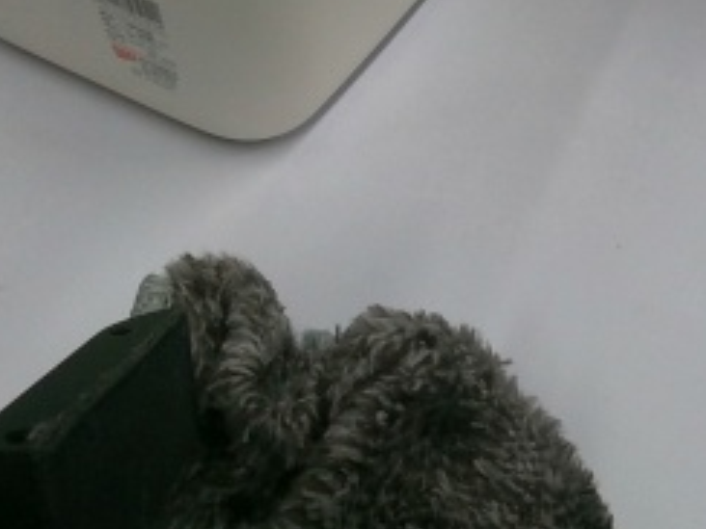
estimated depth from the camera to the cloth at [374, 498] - 11 centimeters
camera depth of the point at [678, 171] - 25 centimeters
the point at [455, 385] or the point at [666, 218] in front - The point at [455, 385]
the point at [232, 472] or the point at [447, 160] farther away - The point at [447, 160]
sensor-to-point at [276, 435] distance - 11 centimeters
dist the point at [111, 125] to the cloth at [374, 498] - 20 centimeters
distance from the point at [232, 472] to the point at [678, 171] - 23 centimeters
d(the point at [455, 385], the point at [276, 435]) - 4 centimeters
